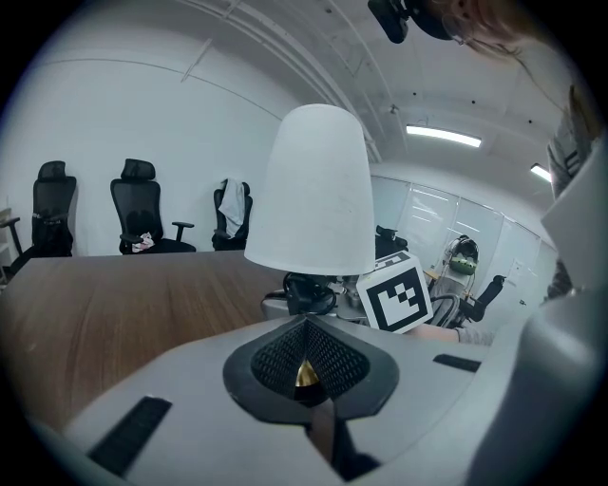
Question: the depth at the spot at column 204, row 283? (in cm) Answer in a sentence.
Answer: The camera sees the spot at column 204, row 283 at a depth of 36.9cm.

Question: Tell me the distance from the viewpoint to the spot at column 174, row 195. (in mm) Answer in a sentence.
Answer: In this image, the depth of the spot at column 174, row 195 is roughly 1085mm.

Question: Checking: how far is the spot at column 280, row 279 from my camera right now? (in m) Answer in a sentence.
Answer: Measured from the camera, the spot at column 280, row 279 is 0.531m away.

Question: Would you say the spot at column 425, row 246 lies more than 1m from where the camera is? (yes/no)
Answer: yes

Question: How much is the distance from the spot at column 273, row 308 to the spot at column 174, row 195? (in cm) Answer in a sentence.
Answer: Measured point to point, the spot at column 273, row 308 and the spot at column 174, row 195 are 164.1cm apart.

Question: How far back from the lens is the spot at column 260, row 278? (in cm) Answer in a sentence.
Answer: The estimated depth of the spot at column 260, row 278 from the camera is 49.6cm.

